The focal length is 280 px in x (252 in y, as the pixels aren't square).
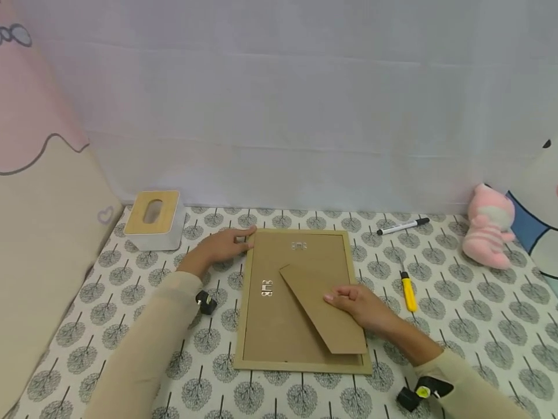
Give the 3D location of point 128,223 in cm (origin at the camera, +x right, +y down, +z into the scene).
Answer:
(-33.0, 3.4, 59.7)

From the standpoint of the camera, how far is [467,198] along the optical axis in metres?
0.704

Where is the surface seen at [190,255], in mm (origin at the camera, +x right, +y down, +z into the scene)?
(-171, 99, 529)

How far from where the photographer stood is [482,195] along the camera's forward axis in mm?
636

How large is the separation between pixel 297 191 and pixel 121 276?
1.501 feet

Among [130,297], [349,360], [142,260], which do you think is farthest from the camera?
[142,260]

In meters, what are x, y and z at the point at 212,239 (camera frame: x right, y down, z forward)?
(-0.137, 0.068, 0.562)

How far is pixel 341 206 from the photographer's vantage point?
0.723 meters

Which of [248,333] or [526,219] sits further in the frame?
[526,219]

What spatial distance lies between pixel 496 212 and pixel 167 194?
0.716 meters

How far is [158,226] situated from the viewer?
0.602 metres

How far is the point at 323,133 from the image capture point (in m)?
0.582

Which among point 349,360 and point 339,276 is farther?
point 339,276

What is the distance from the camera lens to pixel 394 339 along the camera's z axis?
449mm

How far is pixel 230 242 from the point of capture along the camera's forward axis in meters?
0.578

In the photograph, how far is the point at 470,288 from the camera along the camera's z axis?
592 millimetres

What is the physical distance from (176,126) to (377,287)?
0.568m

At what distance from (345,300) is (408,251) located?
25.7 cm

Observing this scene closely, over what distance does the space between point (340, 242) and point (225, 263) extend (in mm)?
273

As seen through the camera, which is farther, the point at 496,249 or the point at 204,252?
the point at 496,249

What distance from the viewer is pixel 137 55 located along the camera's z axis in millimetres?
468

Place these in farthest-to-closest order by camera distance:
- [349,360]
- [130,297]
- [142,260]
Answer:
[142,260] > [130,297] > [349,360]

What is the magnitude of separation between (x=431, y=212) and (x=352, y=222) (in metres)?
0.210
